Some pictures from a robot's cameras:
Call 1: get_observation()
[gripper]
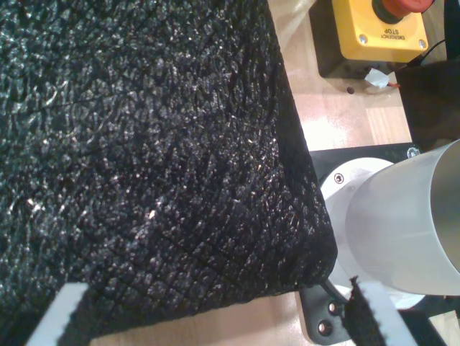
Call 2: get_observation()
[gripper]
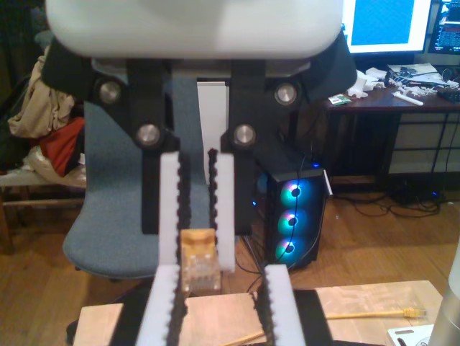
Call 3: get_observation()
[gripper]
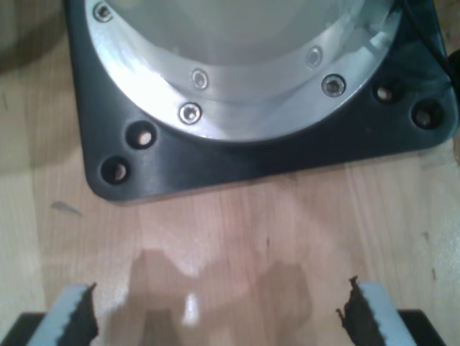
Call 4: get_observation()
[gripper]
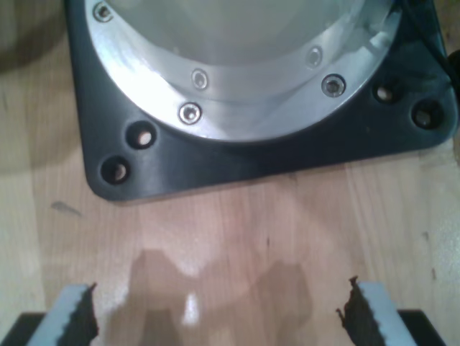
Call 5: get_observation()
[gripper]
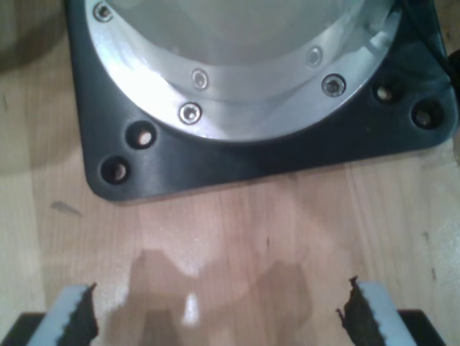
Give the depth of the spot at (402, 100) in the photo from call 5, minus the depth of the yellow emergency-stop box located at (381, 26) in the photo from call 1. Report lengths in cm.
-17.6 cm
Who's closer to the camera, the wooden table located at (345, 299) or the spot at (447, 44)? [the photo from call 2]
the wooden table located at (345, 299)
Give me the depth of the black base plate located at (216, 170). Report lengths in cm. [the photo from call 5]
17.1 cm
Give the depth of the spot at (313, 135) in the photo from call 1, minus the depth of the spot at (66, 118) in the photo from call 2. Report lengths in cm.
-139.4 cm
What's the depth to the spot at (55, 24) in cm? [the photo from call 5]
19.1 cm
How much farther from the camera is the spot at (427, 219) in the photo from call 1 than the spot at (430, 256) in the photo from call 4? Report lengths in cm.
7.9 cm
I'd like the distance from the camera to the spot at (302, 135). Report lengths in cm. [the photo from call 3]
16.9 cm
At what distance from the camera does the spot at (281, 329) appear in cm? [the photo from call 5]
16.8 cm
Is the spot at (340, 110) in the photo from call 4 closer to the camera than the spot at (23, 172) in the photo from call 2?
yes
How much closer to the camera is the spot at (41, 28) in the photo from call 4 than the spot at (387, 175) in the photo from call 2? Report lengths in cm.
246.4 cm
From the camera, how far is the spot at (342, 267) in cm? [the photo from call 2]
203.4 cm
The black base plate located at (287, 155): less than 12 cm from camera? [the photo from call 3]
no
